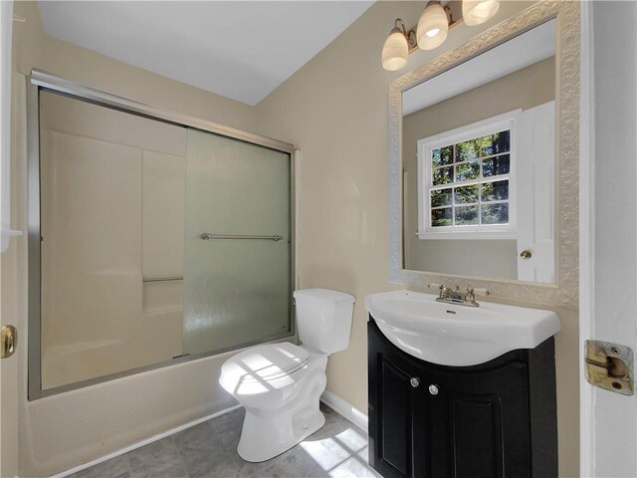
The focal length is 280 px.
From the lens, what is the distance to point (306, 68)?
205cm

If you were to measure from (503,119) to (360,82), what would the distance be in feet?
2.81

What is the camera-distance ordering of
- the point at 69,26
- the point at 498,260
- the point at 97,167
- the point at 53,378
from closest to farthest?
the point at 498,260 → the point at 53,378 → the point at 69,26 → the point at 97,167

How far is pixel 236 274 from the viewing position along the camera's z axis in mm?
1985

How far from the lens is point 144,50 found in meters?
1.92

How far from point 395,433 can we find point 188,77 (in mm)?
2687

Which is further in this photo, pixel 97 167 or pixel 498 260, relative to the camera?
pixel 97 167

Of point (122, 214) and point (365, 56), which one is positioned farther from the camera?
point (122, 214)

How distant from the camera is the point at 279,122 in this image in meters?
2.35

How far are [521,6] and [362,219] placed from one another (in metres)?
1.07

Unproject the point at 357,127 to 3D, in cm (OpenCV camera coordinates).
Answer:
(23, -65, 166)

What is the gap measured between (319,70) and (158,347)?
243cm

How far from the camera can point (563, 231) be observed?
936 mm

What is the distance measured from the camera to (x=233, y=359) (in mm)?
1509

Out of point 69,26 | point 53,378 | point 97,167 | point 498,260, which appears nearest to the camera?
point 498,260

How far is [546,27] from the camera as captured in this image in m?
0.97

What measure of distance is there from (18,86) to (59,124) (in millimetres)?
797

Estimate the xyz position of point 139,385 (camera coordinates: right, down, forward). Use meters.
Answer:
(-0.97, 0.80, 1.54)

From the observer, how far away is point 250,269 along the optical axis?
2053mm

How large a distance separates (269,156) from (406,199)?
3.81 ft

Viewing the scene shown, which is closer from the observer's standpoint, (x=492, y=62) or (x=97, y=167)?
(x=492, y=62)

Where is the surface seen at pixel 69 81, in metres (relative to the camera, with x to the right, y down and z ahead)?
(-1.19, -0.75, 1.34)

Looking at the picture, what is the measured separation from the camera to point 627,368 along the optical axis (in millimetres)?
375
